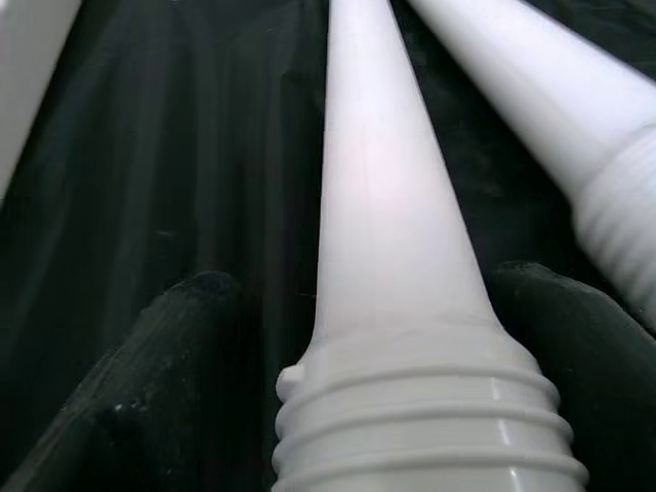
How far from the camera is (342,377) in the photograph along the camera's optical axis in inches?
2.36

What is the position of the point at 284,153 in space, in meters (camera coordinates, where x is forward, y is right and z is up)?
(0.141, -0.015, 0.030)

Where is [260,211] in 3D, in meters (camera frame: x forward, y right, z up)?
(0.128, -0.021, 0.009)

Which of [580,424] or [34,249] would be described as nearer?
[580,424]

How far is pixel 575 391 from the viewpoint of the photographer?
0.206ft

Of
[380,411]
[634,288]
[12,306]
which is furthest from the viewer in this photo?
[12,306]

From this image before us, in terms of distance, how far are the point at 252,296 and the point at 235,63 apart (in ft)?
0.40

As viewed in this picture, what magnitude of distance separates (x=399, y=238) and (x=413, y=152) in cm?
3.0

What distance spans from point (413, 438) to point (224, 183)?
10.5cm

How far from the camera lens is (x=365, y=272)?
75mm

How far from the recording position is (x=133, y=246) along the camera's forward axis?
4.88 inches

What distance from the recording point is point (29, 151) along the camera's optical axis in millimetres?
155

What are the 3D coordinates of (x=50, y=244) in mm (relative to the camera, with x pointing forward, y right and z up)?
(129, -87, -1)

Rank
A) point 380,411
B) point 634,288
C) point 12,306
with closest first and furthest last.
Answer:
point 380,411 < point 634,288 < point 12,306

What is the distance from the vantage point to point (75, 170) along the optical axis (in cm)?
14.7

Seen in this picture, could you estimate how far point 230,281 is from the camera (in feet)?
0.29

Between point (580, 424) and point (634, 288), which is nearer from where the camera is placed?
point (580, 424)

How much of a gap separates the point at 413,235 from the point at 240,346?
0.145ft

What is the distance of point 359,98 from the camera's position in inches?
4.65

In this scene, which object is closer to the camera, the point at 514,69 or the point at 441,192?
the point at 441,192

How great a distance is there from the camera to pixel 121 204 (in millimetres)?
136

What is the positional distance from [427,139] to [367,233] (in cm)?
4.2

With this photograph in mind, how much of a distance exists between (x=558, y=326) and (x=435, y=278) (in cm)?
2.1
